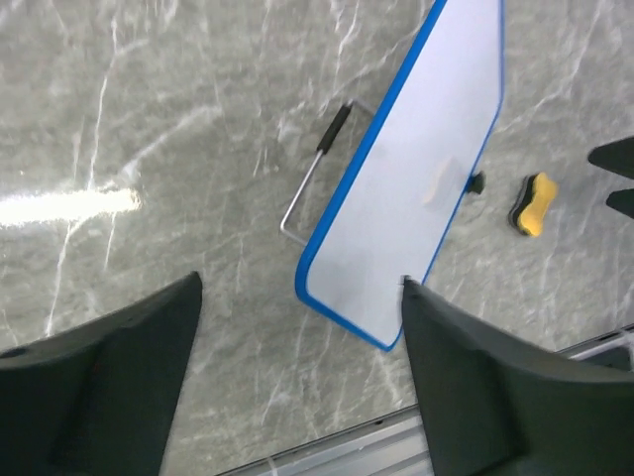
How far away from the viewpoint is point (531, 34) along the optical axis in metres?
0.48

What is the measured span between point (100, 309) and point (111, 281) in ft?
0.08

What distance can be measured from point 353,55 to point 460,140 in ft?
0.45

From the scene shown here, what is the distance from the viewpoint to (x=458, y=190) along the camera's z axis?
39.0cm

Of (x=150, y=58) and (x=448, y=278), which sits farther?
(x=448, y=278)

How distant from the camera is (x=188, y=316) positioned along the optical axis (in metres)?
0.14

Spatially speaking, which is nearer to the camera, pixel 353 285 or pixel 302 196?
pixel 353 285

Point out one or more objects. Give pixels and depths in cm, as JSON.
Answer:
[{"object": "board", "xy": [396, 188], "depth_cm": 26.1}, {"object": "black grip", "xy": [335, 129], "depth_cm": 37.2}]

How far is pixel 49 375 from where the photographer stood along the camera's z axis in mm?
66

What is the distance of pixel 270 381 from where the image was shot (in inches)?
13.64

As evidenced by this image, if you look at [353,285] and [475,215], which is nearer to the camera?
[353,285]

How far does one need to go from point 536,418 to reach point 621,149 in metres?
0.33

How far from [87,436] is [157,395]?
32mm

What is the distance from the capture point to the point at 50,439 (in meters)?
0.07

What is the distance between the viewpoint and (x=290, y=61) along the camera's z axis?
36.1cm

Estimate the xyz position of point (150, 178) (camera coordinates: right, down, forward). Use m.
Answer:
(-0.134, -0.050, 0.313)

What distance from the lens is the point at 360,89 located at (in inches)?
15.23

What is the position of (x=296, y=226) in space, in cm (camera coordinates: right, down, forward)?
(-1.7, -1.3, 35.9)
